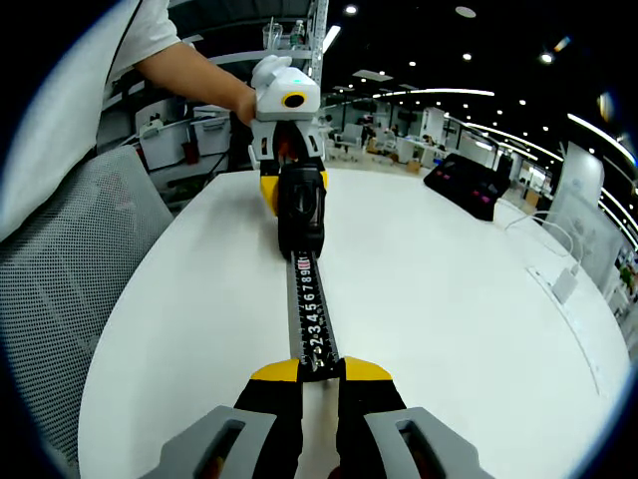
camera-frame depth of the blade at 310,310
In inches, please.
Around 5.8 inches.
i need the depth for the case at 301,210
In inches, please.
7.8 inches from the camera.
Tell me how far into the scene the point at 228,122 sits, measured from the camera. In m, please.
Roughly 0.992 metres from the viewpoint.
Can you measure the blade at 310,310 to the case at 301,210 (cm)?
approx 9.8 centimetres
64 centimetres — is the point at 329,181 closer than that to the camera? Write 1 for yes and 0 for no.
1
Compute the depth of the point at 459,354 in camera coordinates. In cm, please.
14.1 centimetres, roughly.
